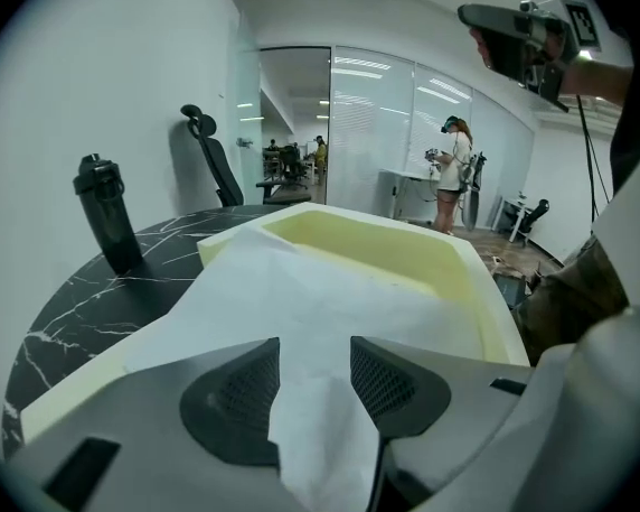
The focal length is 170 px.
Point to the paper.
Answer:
[289,301]

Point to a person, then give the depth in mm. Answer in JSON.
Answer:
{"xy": [451, 173], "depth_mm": 1432}

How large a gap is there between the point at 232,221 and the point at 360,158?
243.4 centimetres

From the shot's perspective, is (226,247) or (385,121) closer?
(226,247)

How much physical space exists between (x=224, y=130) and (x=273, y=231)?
155.6 centimetres

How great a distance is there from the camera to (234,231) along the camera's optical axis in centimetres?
21.2

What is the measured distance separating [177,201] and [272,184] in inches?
29.35

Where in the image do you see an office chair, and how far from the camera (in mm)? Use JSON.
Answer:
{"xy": [213, 160], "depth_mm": 650}

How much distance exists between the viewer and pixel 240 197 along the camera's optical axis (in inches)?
39.21

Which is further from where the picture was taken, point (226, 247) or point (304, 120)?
point (304, 120)

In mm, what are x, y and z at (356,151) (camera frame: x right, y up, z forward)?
(533, 1509, 2217)

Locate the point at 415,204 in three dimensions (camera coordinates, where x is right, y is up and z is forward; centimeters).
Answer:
(137.0, 74.0, 220.5)

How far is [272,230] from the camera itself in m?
0.257

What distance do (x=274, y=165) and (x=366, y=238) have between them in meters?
4.942

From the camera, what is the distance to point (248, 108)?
4.861ft

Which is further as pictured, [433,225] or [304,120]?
[304,120]

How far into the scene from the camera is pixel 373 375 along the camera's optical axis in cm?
7.2

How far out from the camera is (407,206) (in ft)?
7.340

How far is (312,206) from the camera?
0.320 metres

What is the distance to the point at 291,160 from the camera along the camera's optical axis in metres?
4.179
